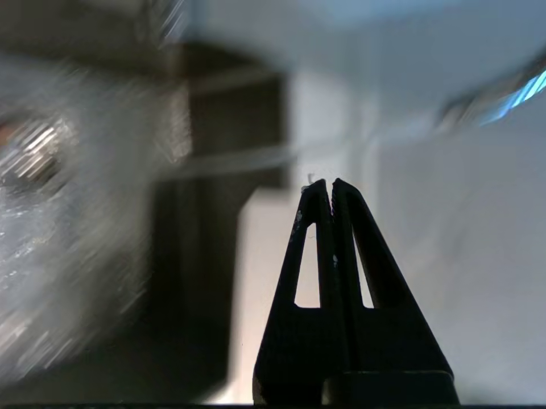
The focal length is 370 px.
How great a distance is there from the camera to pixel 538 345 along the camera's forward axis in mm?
500

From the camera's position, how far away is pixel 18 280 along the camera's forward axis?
1.491 feet

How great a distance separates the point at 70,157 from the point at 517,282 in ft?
2.093

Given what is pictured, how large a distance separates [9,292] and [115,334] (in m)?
0.150

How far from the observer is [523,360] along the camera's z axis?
1.673ft

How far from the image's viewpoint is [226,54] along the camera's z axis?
0.491m

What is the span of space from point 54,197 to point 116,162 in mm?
91

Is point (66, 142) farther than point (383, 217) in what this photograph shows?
No

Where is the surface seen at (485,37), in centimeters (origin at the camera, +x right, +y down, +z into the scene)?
(30.5, -24.1, 51.3)

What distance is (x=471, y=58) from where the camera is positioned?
1.723ft

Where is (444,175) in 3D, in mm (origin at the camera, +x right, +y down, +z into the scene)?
(267, -44, 559)

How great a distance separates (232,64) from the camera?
1.667 ft

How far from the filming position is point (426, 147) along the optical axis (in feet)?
1.869

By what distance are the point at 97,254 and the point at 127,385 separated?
0.180 metres

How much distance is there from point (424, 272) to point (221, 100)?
1.356 ft

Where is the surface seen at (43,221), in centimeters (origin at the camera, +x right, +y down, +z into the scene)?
(-28.2, 2.2, 47.6)

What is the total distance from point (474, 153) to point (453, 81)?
0.113 m

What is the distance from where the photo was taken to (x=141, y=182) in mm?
567

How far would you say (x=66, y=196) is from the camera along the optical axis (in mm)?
494
